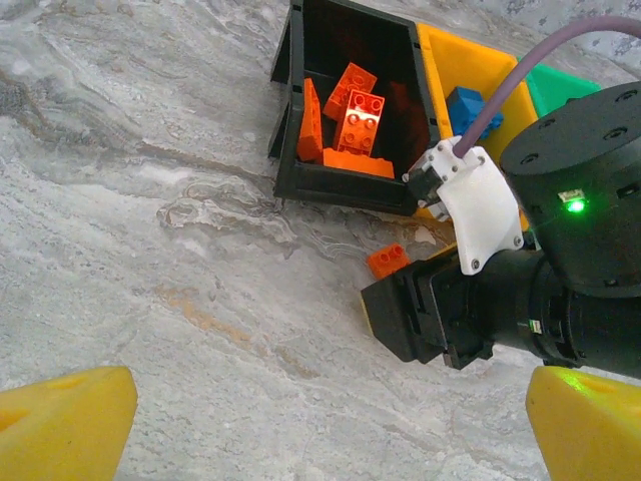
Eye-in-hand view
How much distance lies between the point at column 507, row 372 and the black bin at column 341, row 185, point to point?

21.0 cm

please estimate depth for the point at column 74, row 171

27.6 cm

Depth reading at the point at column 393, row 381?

29.1 cm

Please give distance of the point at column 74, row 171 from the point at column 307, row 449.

24.9 cm

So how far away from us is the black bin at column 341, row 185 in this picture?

30.4 cm

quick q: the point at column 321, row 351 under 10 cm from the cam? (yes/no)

No

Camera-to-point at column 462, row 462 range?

28.2 cm

